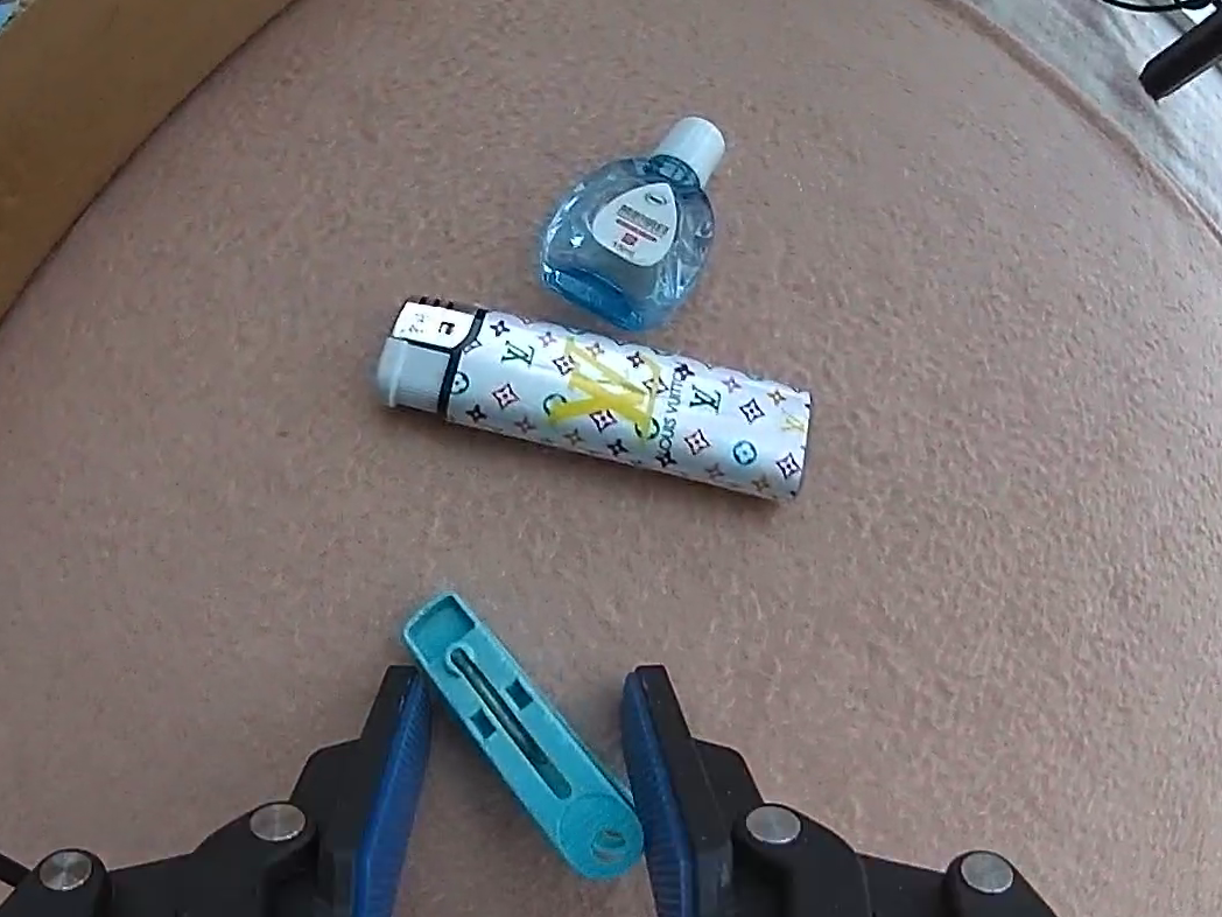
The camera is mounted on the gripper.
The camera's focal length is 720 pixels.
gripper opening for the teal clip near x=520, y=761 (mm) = 14
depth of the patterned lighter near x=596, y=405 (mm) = 128
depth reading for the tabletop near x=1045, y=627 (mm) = 127
